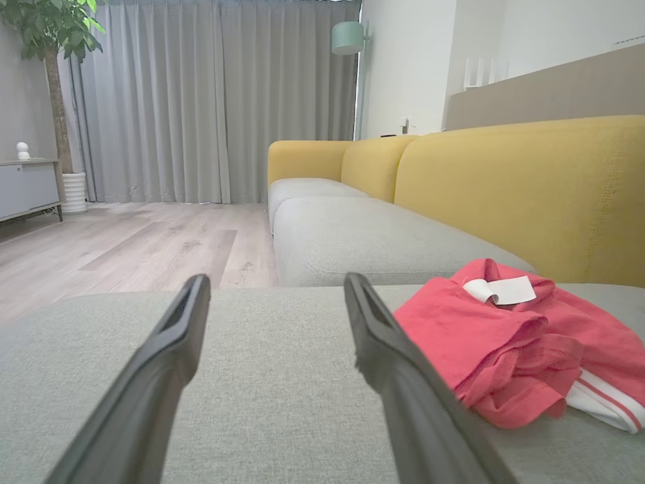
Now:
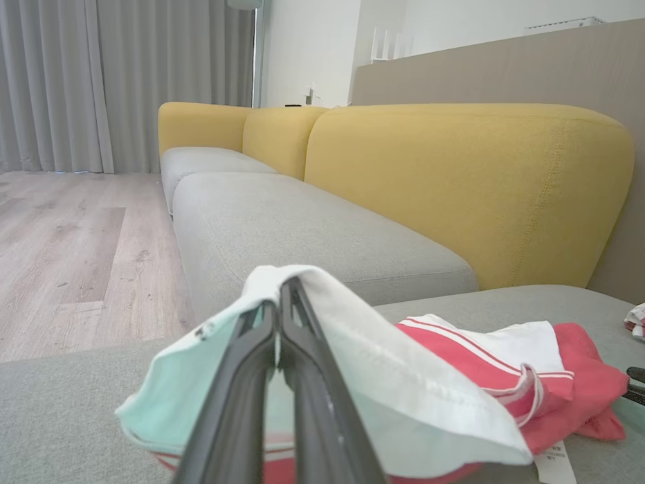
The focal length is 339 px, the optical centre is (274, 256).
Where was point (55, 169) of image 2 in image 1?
[185, 201]
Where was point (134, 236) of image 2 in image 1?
[242, 252]
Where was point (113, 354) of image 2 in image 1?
[220, 288]
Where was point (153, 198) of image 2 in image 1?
[260, 223]
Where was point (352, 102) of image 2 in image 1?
[445, 129]
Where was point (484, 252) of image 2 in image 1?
[552, 258]
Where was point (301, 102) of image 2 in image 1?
[397, 132]
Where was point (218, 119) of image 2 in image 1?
[319, 153]
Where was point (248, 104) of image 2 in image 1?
[349, 137]
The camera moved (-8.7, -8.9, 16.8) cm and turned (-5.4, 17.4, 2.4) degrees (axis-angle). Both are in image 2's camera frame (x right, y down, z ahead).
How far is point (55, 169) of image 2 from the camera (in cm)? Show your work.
In image 1: (185, 201)
Lens distortion: small
Without the rotation = (185, 201) rotated by (5.4, -17.4, -2.4) degrees = (54, 164)
Shift in y = 164 - 169 = -5 px, too small to triangulate
Estimated depth ≈ 308.5 cm
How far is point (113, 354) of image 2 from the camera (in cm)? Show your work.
In image 1: (220, 288)
Lens distortion: small
Without the rotation = (220, 288) rotated by (5.4, -17.4, -2.4) degrees = (107, 262)
Shift in y = 262 - 354 = -92 px
Pixels from centre = 262 - 256 = 6 px
Depth = (focal length × move down - pixels from centre × move ahead) / shift = (339 × (-8.9) - 6 × 16.8) / (-92) = (-3017.1 - 100.8) / (-92) = -3117.9 / (-92) = 33.9 cm
